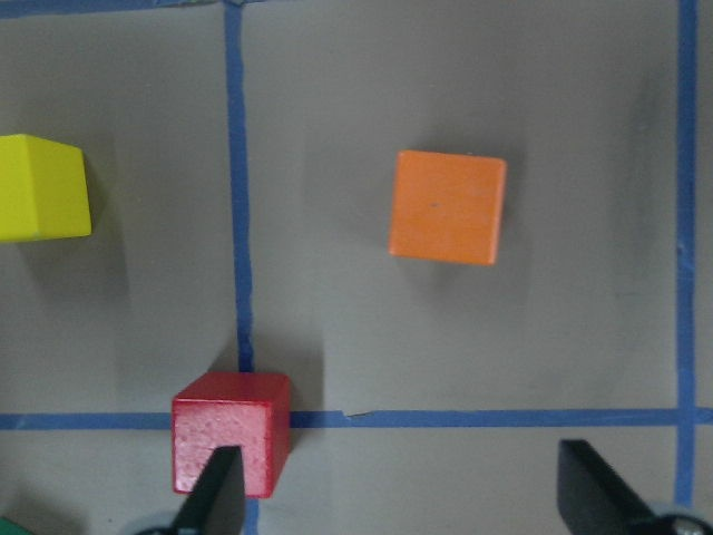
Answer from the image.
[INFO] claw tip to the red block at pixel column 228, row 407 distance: 0.118 m
